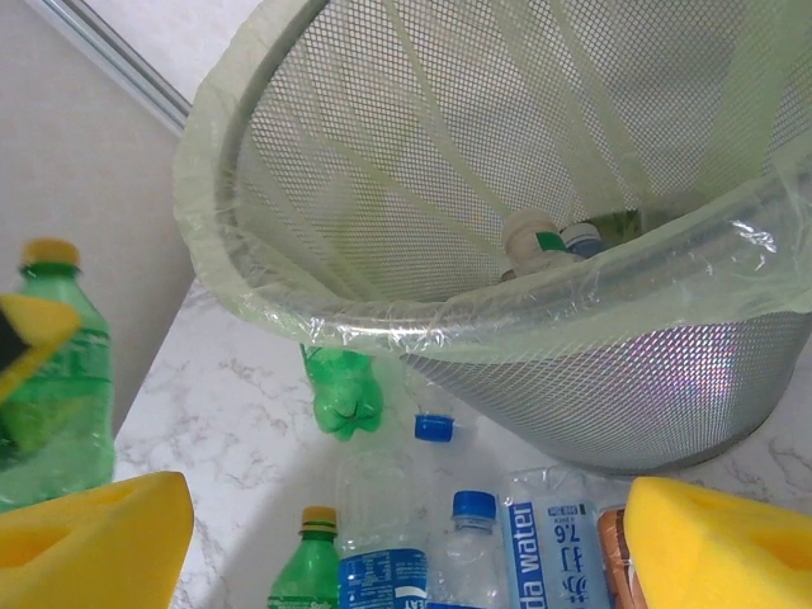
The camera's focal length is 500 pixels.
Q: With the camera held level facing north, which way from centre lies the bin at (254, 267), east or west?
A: west
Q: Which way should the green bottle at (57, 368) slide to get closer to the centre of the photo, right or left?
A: right
